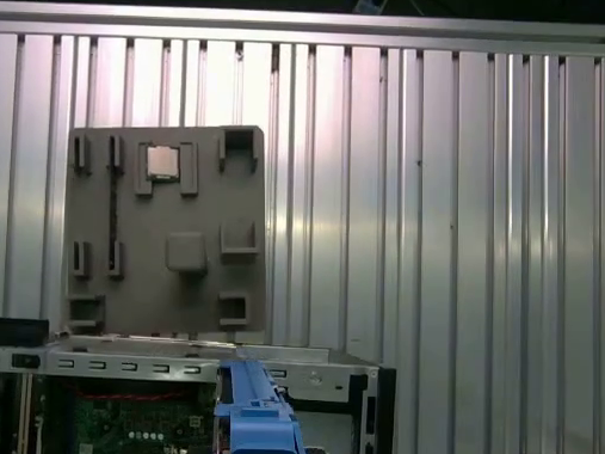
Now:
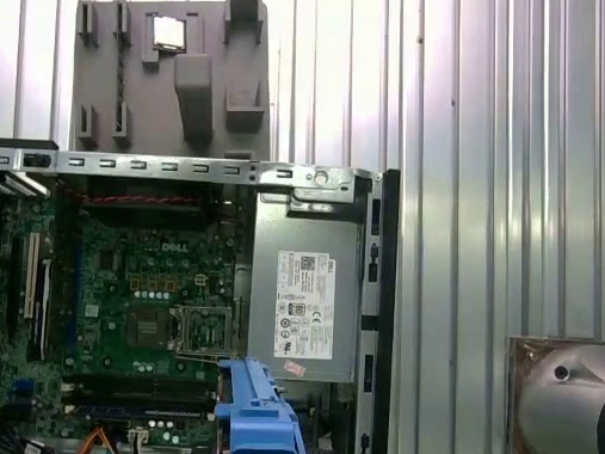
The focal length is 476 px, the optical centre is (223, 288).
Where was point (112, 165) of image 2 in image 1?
[103, 367]
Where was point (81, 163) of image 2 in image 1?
[71, 364]
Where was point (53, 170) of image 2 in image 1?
[42, 372]
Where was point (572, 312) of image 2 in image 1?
[570, 441]
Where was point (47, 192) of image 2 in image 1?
hidden
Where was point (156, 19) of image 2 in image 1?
[150, 149]
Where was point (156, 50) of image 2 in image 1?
[150, 181]
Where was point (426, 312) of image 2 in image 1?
[423, 443]
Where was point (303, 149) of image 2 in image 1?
[299, 278]
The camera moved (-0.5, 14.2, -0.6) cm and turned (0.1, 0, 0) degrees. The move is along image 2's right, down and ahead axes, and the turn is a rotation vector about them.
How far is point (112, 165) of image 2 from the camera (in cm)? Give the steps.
Match in image 1: (103, 367)
Lens distortion: small
Corrected for the turn = (103, 367) rotated by (-0.1, 0, 0) degrees = (103, 368)
Parallax in y = 368 − 165 = 203 px
Pixels from centre = 368 − 288 = 80 px
Depth = (focal length × move down − pixels from centre × move ahead) ÷ parallax = (476 × 14.2 − 80 × (-0.6)) ÷ 203 = (6759.2 − (-48)) ÷ 203 = 6807.2 ÷ 203 = 33.5 cm
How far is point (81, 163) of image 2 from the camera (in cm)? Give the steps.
Match in image 1: (71, 364)
Lens distortion: small
Corrected for the turn = (71, 364) rotated by (-0.1, 0, 0) degrees = (71, 365)
Parallax in y = 365 − 163 = 202 px
Pixels from centre = 365 − 288 = 77 px
Depth = (focal length × move down − pixels from centre × move ahead) ÷ parallax = (476 × 14.2 − 77 × (-0.6)) ÷ 202 = (6759.2 − (-46.2)) ÷ 202 = 6805.4 ÷ 202 = 33.7 cm
